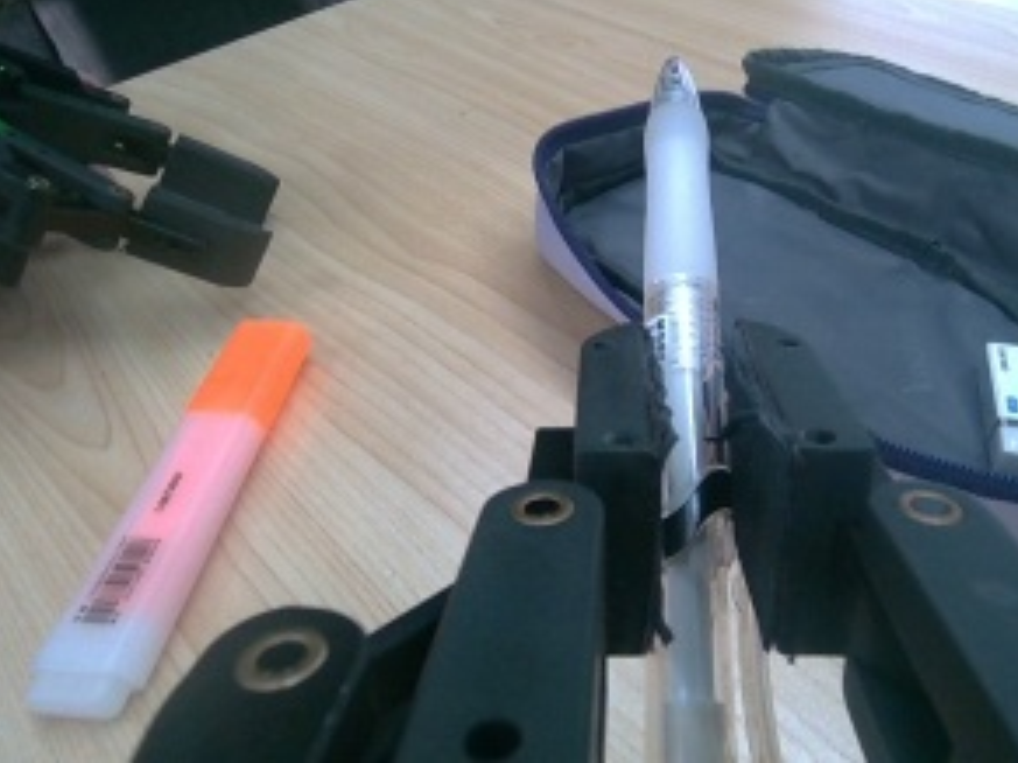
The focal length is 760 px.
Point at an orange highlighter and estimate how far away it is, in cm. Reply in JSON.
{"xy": [99, 656], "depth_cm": 17.4}
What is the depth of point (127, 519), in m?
0.20
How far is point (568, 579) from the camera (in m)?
0.06
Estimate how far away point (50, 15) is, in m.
0.94
